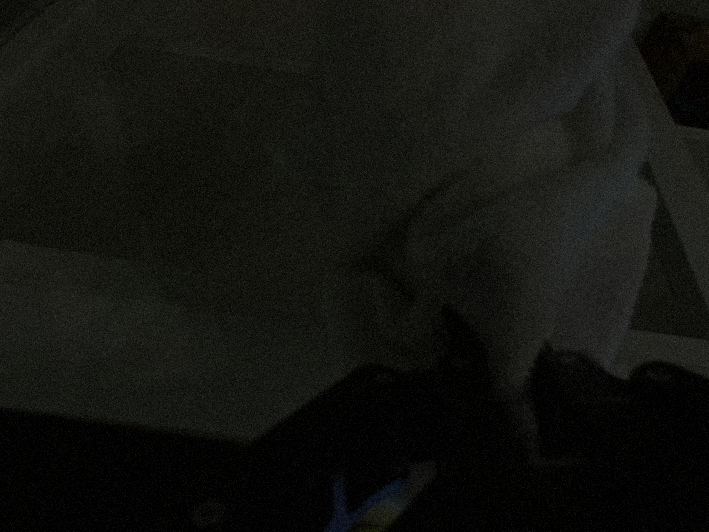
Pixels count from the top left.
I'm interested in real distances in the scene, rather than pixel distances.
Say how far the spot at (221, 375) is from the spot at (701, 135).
20.5 in

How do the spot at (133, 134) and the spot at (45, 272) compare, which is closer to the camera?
the spot at (45, 272)

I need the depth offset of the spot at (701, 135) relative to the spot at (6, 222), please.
6.1 in

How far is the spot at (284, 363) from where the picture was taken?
10.5 in

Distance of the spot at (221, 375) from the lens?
10.2 in

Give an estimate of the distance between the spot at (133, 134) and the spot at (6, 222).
8.5 in

